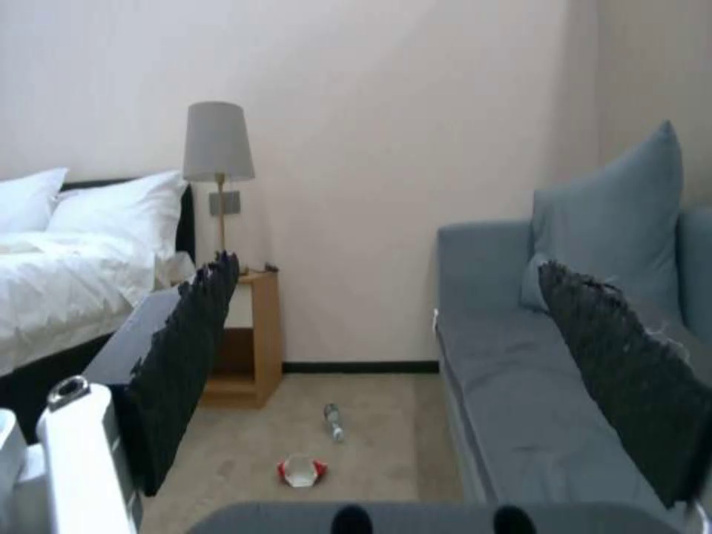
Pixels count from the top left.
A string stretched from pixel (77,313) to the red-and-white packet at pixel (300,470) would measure 0.81 meters.
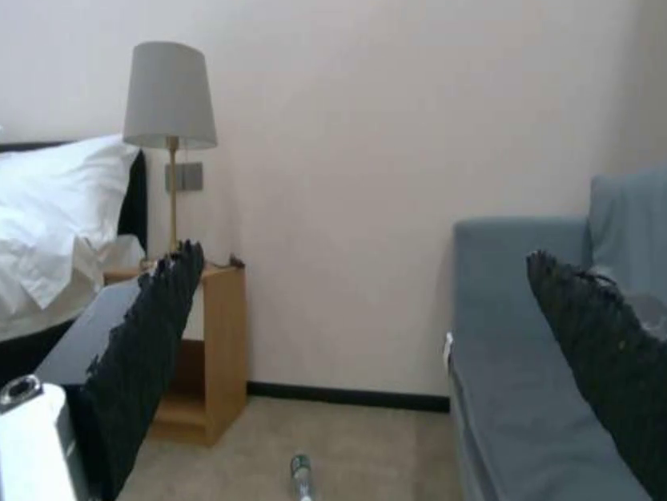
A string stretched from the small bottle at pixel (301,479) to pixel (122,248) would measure 1.01 meters.
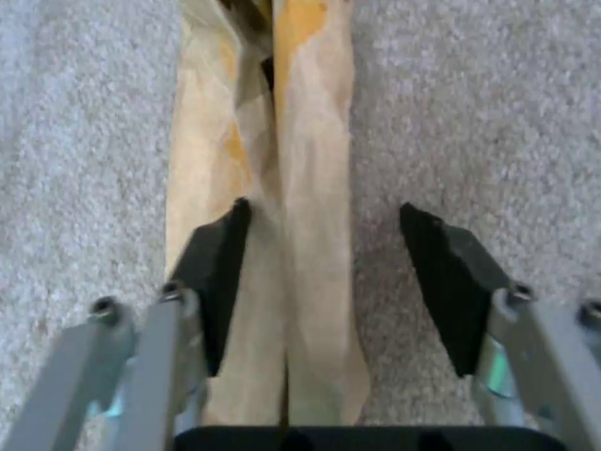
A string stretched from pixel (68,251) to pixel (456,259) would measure 0.18 meters.
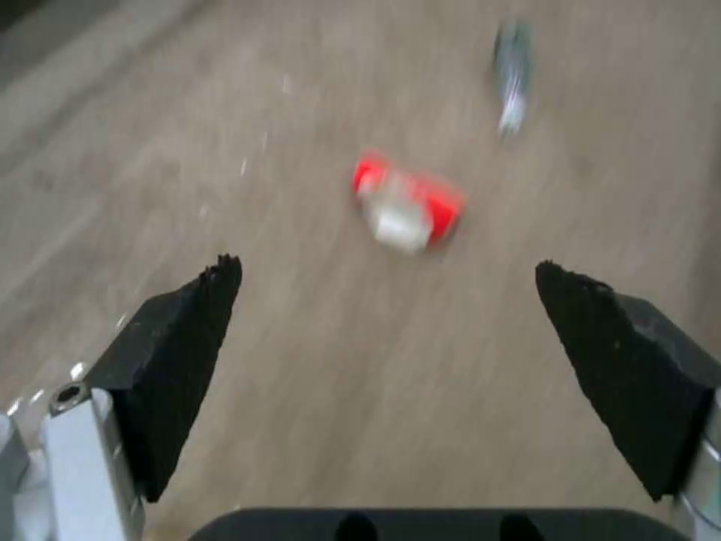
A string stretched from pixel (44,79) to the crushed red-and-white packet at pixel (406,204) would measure 0.75 meters.
